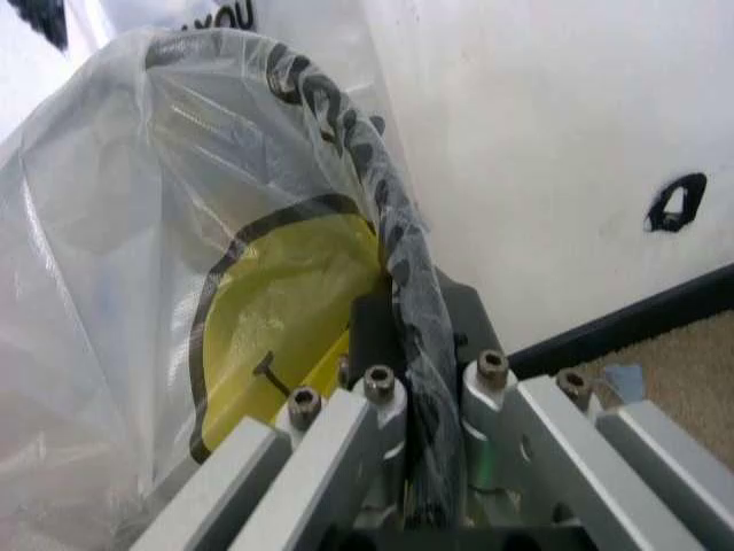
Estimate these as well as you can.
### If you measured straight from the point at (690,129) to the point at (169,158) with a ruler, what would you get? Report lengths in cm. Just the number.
47.3

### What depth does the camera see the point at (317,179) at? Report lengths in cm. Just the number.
12.6

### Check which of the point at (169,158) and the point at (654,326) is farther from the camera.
point at (654,326)

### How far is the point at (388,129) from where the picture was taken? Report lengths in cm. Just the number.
33.4

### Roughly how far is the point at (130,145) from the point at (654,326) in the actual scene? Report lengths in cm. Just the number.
58.5

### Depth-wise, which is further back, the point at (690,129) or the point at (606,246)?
point at (606,246)

